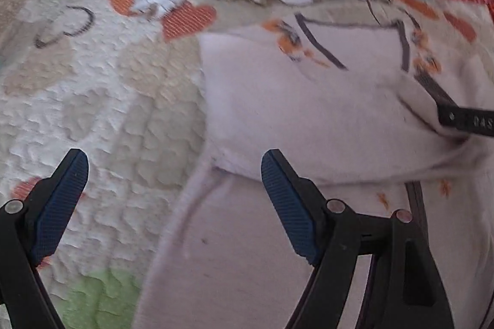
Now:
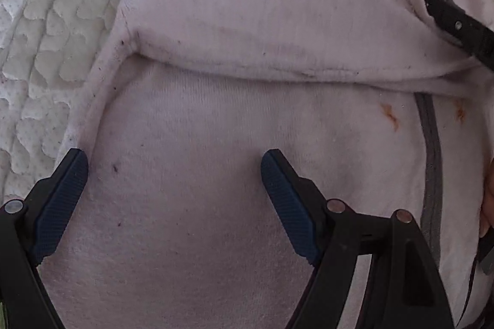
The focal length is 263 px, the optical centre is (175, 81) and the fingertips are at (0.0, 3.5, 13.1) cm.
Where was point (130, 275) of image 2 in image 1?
[210, 307]
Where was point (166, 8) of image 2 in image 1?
[237, 140]
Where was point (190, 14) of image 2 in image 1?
[253, 143]
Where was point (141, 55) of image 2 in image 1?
[220, 170]
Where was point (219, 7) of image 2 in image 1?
[271, 137]
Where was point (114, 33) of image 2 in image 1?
[205, 157]
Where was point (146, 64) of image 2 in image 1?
[224, 175]
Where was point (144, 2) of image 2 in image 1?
[223, 135]
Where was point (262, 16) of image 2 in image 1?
[299, 143]
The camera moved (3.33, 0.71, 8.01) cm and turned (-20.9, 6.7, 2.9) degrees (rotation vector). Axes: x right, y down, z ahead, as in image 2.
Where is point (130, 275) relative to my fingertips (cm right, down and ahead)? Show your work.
Same point in image 1: (210, 307)
Lens distortion: too large to triangulate
Estimated depth ≈ 9.7 cm
Right of the camera ≈ -2.1 cm
Down from the camera ≈ 9.1 cm
From the fingertips = (right, down, depth) − fingertips = (-2.1, 9.1, 9.7) − (0.0, 3.5, 13.1) = (-2.1, 5.6, -3.4) cm
Would closing now pinch that exact spot? no
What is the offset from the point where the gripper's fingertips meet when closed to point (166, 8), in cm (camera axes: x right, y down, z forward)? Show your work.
Same point in image 1: (237, 140)
Lens distortion: too large to triangulate
Estimated depth ≈ 14.3 cm
Right of the camera = (x − centre x) × depth ÷ focal length = (166 − 175) × 14.3 ÷ 263 = -0.5 cm
Down from the camera = (y − centre y) × depth ÷ focal length = (8 − 81) × 14.3 ÷ 263 = -4.0 cm
From the fingertips = (right, down, depth) − fingertips = (-0.5, -4.0, 14.3) − (0.0, 3.5, 13.1) = (-0.5, -7.5, 1.2) cm
Would closing now pinch that exact spot? no
